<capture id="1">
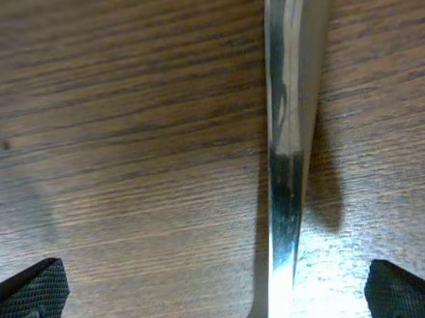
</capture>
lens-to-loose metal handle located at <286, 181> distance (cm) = 10.1
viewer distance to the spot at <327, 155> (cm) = 9.9
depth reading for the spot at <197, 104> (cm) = 9.4
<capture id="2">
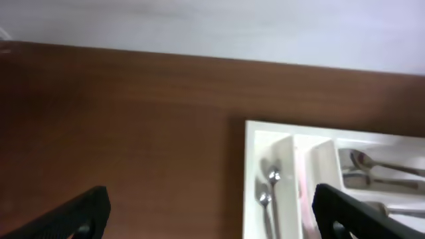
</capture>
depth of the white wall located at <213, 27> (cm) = 49.8
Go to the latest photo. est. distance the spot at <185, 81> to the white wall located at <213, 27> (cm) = 14.3
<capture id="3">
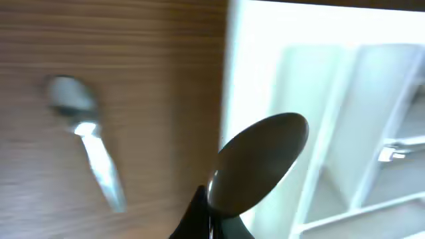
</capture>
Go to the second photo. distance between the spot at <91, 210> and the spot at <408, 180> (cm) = 57.5
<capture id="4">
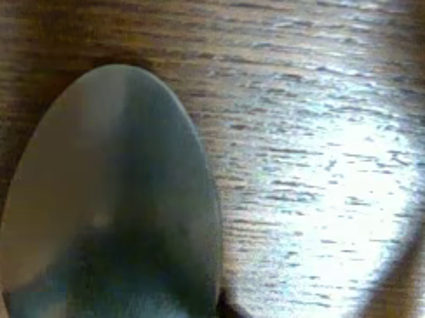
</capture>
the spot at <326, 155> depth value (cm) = 7.9
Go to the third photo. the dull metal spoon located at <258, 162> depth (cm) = 7.9
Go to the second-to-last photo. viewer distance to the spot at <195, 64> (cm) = 17.2
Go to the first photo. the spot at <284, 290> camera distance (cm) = 11.5
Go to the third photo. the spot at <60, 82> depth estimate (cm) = 15.0
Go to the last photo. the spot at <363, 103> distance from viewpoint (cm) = 7.4
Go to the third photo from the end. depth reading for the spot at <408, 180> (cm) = 43.5
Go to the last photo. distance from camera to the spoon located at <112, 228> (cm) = 6.8
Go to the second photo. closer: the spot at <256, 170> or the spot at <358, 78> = spot at <256, 170>
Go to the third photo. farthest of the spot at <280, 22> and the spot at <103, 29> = spot at <280, 22>
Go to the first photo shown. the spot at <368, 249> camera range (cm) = 11.1
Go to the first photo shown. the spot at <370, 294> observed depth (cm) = 9.4
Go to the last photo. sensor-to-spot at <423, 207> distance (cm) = 8.8
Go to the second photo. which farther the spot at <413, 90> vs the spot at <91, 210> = spot at <413, 90>
